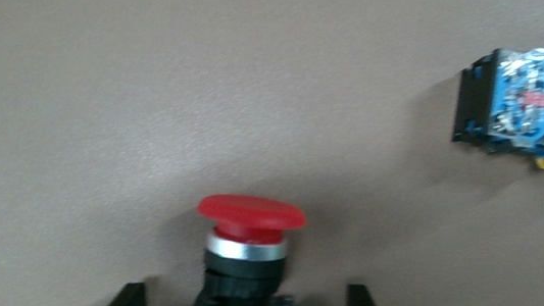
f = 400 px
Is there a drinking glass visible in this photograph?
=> No, there is no drinking glass visible in the photograph.
how far the red button at pixel (249, 271) from gripper fingers
(Unit: inches)
=> 1.6
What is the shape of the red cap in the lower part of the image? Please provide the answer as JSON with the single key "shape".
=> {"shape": "mushroom-like dome"}
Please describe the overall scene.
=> The photograph shows a plain greyish-beige surface with few objects on it. A red push button with a silver collar and a black body is near the bottom, between two dark tips at the lower edge. At the right edge, a partly visible object with a black side and a blue, shiny, patterned face rests on the surface.
